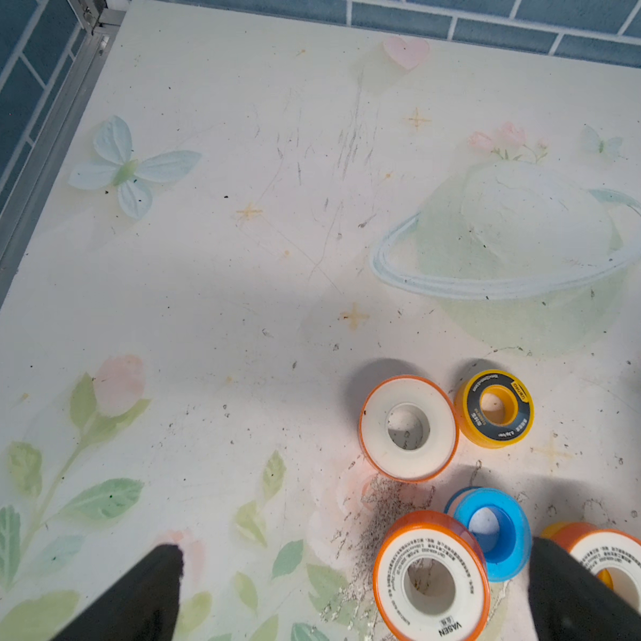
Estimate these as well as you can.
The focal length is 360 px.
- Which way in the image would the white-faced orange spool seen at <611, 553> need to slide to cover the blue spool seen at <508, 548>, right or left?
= left
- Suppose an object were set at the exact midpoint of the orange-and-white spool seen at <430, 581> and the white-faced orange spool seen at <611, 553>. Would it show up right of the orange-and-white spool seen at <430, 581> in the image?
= yes
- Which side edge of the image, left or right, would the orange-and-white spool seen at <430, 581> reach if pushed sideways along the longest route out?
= left
